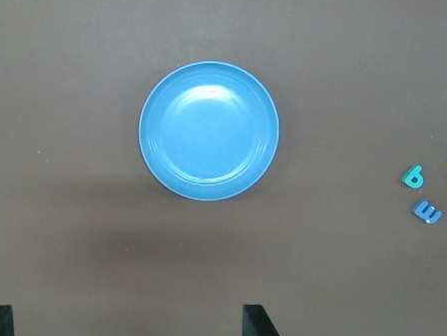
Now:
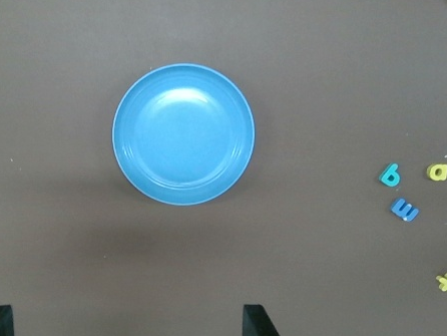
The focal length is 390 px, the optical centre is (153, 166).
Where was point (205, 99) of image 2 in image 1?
[231, 97]
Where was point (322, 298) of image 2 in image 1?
[341, 298]
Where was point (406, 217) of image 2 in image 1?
[429, 219]
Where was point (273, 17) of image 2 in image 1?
[300, 17]
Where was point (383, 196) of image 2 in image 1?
[406, 197]
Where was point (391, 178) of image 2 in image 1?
[414, 179]
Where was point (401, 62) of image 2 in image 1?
[427, 64]
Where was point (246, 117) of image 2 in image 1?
[271, 116]
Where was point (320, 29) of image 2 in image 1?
[346, 30]
